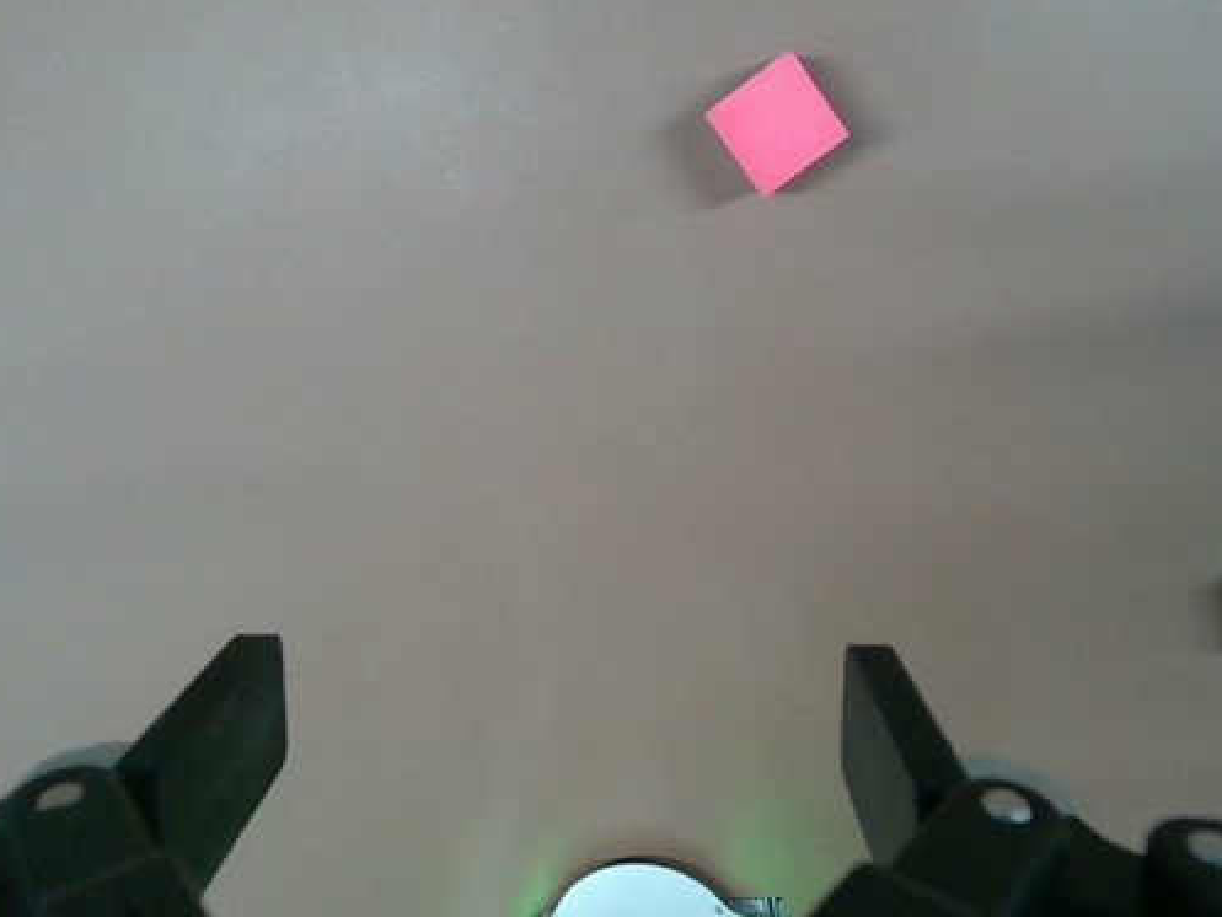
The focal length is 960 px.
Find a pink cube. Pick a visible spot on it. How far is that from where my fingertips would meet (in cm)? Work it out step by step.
Where the fingertips would meet: at (565, 697), depth ≈ 16.4 cm
Pink cube: at (778, 124), depth ≈ 54.5 cm
Forward = object depth − fingertip depth = 54.5 − 16.4 = 38.1 cm
Right of the fingertips ≈ 9.8 cm
Down from the fingertips ≈ -18.4 cm
Straight-line distance = √(forward² + right² + down²) = √(38.1² + 9.8² + (-18.4)²) = 43.4 cm
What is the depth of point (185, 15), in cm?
61.7
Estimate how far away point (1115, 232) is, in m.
0.59
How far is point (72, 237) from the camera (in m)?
0.66
